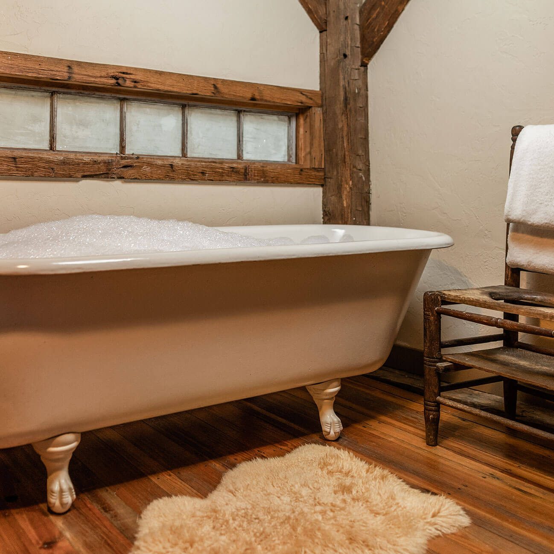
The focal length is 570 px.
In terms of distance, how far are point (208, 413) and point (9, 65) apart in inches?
58.2

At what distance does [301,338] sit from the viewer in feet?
5.73

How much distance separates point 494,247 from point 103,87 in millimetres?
1688

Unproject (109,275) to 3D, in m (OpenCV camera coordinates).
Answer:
(-0.39, 0.00, 1.33)

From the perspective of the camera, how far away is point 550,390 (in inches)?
60.6

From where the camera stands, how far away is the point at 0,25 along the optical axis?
207 cm

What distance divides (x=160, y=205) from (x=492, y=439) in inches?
62.3

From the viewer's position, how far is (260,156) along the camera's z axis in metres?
2.85

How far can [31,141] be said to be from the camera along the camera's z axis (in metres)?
2.25

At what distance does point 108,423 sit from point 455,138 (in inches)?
70.3

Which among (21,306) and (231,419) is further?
(231,419)

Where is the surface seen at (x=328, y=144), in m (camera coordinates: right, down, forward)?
(0.26, -0.66, 2.85)

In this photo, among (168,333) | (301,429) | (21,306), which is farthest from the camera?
(301,429)

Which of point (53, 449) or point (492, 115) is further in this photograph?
point (492, 115)

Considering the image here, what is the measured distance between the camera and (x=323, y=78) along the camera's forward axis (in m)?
2.87

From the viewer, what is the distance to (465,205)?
238cm

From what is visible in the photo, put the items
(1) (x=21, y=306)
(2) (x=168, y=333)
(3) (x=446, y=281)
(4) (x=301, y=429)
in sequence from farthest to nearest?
(3) (x=446, y=281) > (4) (x=301, y=429) > (2) (x=168, y=333) > (1) (x=21, y=306)

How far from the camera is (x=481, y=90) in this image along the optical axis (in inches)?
89.8

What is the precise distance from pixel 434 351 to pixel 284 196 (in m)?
1.24

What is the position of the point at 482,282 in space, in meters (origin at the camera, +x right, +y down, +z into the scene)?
(0.83, 0.02, 2.32)

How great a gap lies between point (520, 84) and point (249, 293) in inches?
53.6

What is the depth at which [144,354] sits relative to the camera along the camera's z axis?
1.45 meters
